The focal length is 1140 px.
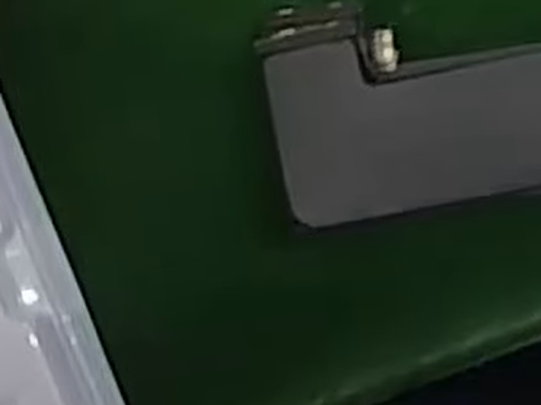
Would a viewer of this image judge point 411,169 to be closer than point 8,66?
Yes

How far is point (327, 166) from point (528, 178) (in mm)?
55

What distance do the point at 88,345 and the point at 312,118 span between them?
92 millimetres

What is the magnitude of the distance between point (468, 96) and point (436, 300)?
60 mm

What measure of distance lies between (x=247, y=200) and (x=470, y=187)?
0.066m

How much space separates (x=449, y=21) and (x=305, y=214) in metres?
0.072

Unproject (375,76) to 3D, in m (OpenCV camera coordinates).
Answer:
(0.029, -0.035, 0.318)

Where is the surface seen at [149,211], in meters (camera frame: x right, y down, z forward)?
(-0.036, 0.003, 0.344)

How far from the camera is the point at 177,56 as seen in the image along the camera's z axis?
0.340 m

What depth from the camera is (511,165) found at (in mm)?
313

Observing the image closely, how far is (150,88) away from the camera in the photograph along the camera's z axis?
1.122 ft

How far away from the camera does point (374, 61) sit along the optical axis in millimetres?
319

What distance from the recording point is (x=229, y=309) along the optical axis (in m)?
0.341

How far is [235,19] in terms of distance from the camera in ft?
1.105

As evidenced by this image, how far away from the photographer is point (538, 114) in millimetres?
310

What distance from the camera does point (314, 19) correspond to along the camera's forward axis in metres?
0.326

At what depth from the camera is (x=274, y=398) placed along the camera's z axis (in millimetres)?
340

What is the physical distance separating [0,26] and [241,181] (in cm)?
8.9

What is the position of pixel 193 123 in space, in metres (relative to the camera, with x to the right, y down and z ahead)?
(-0.023, -0.024, 0.341)

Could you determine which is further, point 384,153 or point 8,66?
point 8,66
